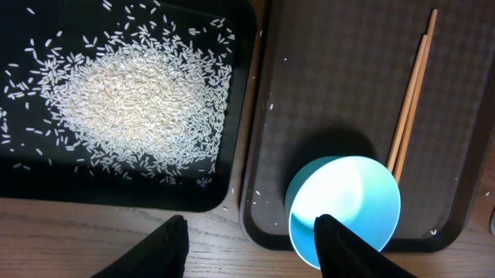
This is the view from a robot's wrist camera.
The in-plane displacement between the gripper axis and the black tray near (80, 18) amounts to 5.6 inches left and 2.8 inches up.
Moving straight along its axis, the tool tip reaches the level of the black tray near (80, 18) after 6.3 inches.
